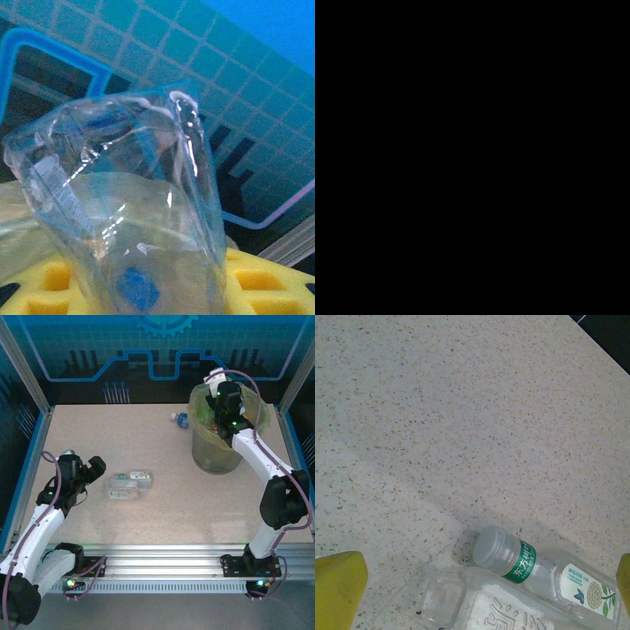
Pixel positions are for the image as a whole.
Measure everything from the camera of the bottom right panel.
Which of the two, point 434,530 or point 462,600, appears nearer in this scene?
point 462,600

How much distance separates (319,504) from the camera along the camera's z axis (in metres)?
0.22

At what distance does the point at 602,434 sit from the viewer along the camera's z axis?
1.334 feet

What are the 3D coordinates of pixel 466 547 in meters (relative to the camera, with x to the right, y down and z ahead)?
(-0.005, 0.076, 0.261)

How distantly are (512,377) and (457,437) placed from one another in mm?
132

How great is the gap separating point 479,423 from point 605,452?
227 millimetres

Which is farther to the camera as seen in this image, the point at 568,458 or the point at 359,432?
the point at 568,458

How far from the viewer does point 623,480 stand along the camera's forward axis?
1.316 ft

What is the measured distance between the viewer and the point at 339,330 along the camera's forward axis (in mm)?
261

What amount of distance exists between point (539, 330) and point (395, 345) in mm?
243

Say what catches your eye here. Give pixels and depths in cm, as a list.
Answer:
- speckled desk [409,413]: 27.1 cm

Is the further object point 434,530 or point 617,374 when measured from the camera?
point 617,374

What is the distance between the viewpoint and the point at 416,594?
0.755 ft

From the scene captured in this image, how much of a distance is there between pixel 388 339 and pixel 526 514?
25.2 centimetres

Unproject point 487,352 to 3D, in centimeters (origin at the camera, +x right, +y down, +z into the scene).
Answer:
(2.0, -16.1, 34.1)

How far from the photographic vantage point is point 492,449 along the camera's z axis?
1.000 ft

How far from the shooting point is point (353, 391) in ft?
0.83

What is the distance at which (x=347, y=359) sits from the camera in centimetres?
25.7
